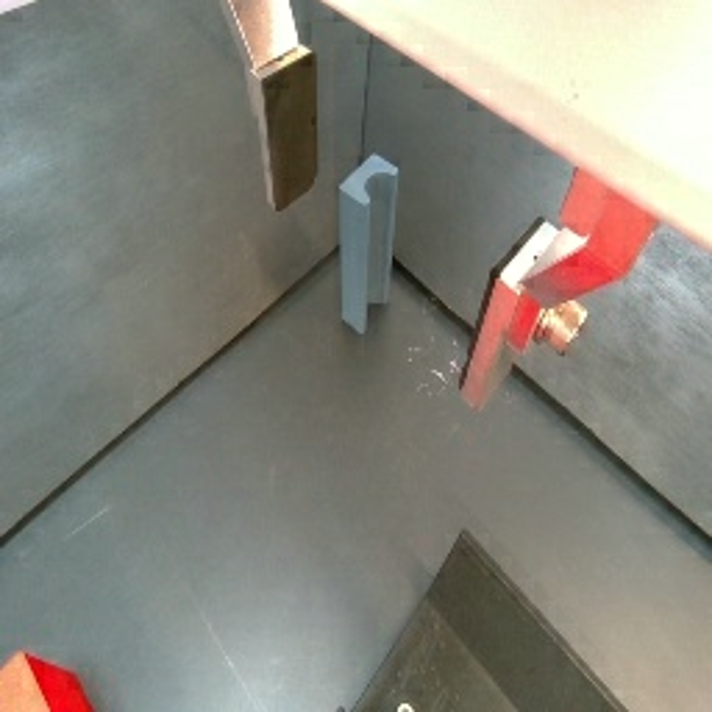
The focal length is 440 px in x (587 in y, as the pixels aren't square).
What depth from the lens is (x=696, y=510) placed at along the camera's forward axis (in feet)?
0.906

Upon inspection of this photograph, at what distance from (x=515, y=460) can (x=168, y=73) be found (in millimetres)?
329

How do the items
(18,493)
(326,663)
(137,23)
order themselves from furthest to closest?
1. (137,23)
2. (18,493)
3. (326,663)

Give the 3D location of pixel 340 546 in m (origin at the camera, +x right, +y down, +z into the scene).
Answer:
(-0.004, 0.091, 0.282)

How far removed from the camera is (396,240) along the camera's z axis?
388 millimetres

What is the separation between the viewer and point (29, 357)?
281 millimetres

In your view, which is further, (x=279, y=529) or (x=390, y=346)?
(x=390, y=346)

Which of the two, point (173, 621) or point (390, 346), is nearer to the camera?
point (173, 621)

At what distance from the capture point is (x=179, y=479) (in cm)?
30.4

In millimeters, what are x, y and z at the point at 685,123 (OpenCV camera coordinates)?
(46, -24, 59)

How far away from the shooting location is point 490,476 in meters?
0.304

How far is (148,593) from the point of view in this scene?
0.269m

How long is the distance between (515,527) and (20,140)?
371mm

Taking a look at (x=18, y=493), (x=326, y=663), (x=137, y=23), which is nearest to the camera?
(x=326, y=663)

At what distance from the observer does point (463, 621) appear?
249mm

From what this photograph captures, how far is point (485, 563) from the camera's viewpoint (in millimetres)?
241

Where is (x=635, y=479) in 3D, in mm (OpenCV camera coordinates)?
(202, 64, 303)

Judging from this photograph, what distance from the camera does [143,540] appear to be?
0.932 ft

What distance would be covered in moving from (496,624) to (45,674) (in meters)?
0.235

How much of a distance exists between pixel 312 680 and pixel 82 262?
0.824 ft

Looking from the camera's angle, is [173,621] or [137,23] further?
[137,23]

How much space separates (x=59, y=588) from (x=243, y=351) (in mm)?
170

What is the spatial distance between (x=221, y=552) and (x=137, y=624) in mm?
56
